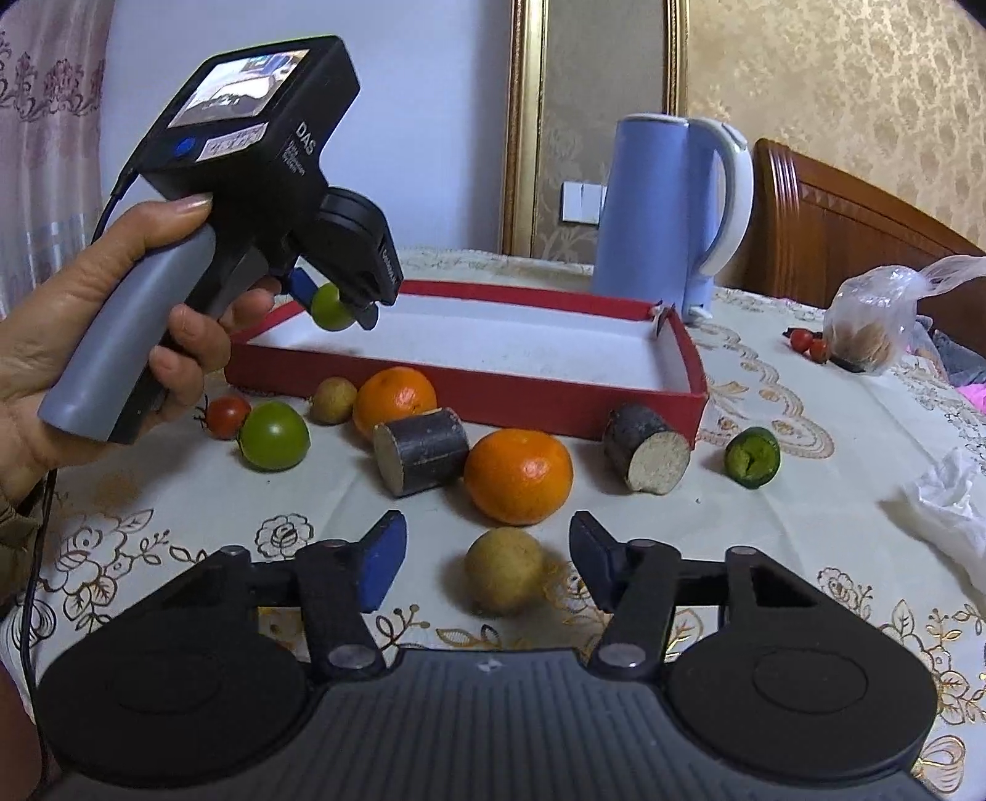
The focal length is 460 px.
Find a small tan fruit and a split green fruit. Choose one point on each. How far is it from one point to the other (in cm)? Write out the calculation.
Small tan fruit: at (503, 578), depth ≈ 14.2 cm
Split green fruit: at (751, 458), depth ≈ 21.4 cm
Gap across the image ≈ 13.6 cm
Depth gap = 21.4 - 14.2 = 7.2 cm
Total distance = √(gap across the image² + depth gap²) = √(13.6² + 7.2²) = 15.4 cm
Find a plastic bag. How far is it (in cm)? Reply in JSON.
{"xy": [875, 321], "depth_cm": 34.4}
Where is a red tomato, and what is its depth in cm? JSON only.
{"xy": [227, 416], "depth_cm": 22.7}
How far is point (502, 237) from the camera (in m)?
0.978
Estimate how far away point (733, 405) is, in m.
0.296
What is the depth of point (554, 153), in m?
0.889
